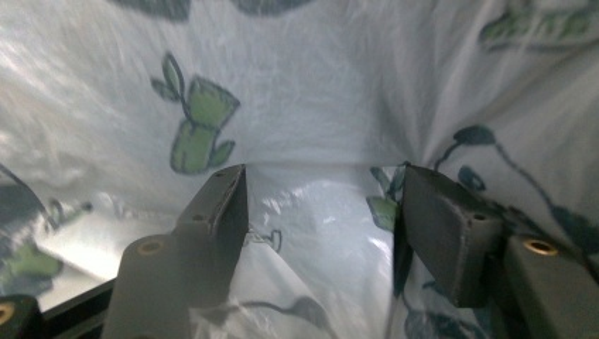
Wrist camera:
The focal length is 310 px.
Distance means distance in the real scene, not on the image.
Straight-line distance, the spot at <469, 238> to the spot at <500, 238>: 0.7 cm.
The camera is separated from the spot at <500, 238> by 7.0 cm.
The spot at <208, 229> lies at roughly 7.3 cm from the camera.
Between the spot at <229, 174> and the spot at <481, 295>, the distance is 7.6 cm.
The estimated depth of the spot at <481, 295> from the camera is 7.3 cm.
